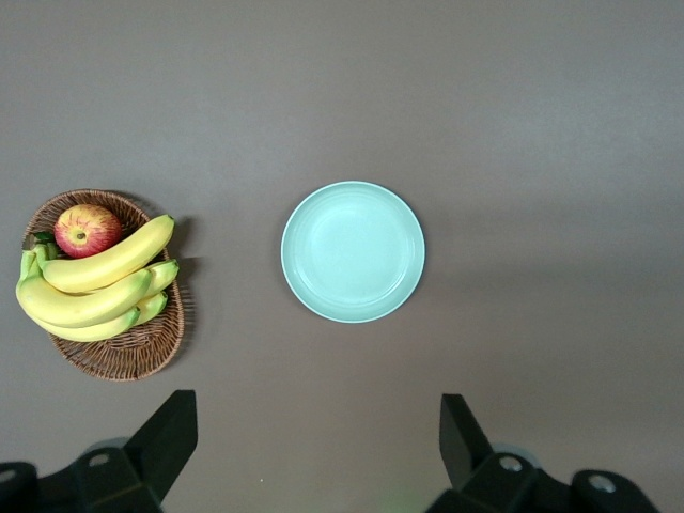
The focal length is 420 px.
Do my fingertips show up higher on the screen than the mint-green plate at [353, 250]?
No.
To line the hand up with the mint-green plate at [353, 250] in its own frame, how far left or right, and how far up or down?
You'd move 21 mm to the right and 39 mm up.
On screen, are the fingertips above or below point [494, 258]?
The fingertips appear below point [494, 258] in the frame.
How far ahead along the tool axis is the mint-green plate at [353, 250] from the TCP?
The mint-green plate at [353, 250] is 432 mm ahead.
